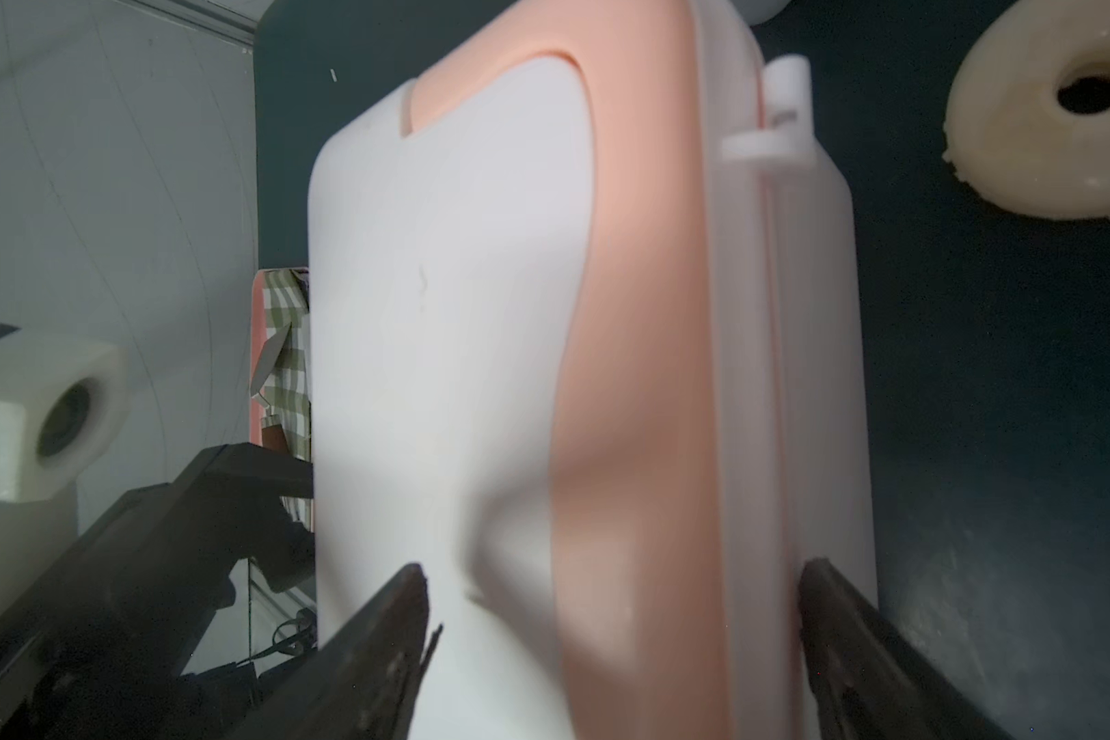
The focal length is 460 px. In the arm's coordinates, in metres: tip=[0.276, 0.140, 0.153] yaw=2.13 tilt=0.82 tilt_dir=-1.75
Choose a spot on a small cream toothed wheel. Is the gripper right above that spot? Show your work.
Small cream toothed wheel: pixel (1099, 90)
Going straight down, the gripper lands at: (605, 594)
Gap right in the picture ≈ 0.095 m
Gap up in the picture ≈ 0.125 m
Picture right, in the arm's axes = (cos(yaw), sin(yaw)) = (cos(2.13), sin(2.13)) = (-0.531, 0.848)
Picture up, in the arm's axes = (-sin(yaw), cos(yaw)) = (-0.848, -0.531)
Move = gap right × picture right + gap up × picture up = 0.095 × (-0.531, 0.848) + 0.125 × (-0.848, -0.531) = (-0.156, 0.014) m
Target = tip + move = (0.276, 0.140) + (-0.156, 0.014) = (0.120, 0.154) m
Length of the move = √((-0.156)² + 0.014²) = 0.157 m
Lined up (within 0.02 m)? 0.157 ≥ 0.02, so no
